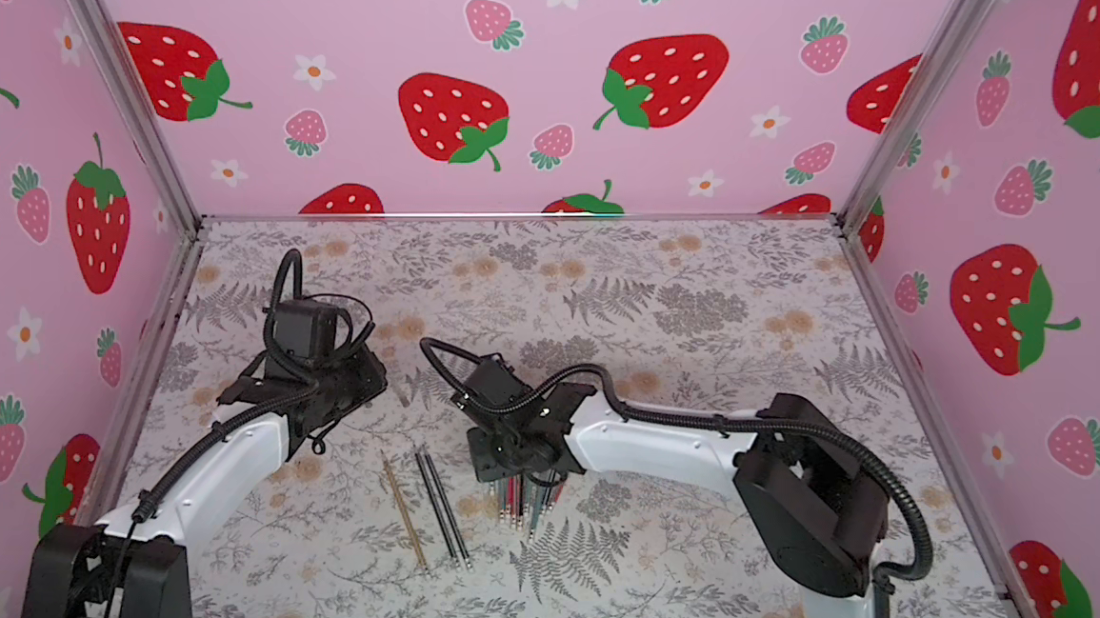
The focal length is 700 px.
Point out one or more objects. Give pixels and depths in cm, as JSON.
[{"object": "yellow pencil", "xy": [417, 546], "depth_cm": 87.4}]
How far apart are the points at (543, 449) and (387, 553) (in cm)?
32.9
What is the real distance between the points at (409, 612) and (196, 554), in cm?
41.0
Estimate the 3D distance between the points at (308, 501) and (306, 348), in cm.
32.3
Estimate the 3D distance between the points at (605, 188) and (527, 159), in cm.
15.3
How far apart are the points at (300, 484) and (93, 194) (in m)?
0.508
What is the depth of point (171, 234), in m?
1.243
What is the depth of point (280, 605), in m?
0.833
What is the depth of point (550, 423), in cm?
66.9
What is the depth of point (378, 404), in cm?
100.8
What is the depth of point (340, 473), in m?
0.938
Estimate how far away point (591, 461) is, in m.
0.643
